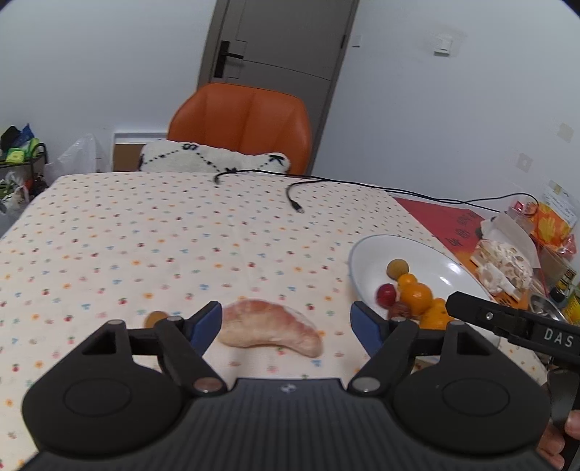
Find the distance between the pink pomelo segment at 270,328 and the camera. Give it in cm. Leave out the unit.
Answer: 20.4
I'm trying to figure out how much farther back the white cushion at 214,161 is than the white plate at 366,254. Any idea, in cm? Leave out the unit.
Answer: 45.0
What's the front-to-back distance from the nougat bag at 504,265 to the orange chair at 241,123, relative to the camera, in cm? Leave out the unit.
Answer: 46.0
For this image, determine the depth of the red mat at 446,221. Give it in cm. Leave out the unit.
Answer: 58.0
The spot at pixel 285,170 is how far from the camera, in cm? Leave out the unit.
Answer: 78.8
